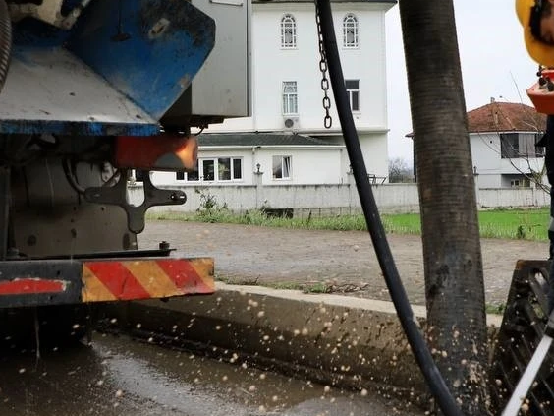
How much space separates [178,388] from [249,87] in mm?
1351

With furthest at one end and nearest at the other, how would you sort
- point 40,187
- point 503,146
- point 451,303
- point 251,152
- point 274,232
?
point 251,152 → point 274,232 → point 503,146 → point 40,187 → point 451,303

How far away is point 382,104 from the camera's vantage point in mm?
39286

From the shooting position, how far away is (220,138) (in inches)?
1437

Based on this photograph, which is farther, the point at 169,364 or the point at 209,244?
the point at 209,244

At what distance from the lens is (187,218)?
14189 millimetres

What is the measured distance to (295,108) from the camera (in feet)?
126

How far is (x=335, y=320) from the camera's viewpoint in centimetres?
437

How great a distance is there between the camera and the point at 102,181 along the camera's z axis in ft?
14.5

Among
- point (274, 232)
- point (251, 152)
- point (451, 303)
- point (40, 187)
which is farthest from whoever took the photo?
point (251, 152)

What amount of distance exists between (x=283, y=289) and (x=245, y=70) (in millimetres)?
1198

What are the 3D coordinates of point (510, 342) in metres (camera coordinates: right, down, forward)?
(0.79, 0.46, 3.46)

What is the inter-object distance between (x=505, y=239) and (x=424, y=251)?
5.91m

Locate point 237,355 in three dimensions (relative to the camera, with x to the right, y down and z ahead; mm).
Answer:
(-187, 694, 4845)

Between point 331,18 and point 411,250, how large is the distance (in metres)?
4.91

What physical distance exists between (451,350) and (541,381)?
0.39m

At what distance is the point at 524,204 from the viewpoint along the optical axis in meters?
25.7

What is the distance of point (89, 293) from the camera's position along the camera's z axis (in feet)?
12.2

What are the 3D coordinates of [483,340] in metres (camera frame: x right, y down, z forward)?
(0.65, 0.42, 3.22)

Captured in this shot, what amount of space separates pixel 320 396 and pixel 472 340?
1091 millimetres

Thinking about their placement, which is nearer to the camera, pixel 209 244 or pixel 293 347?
pixel 293 347

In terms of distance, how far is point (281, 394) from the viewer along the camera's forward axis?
13.7ft
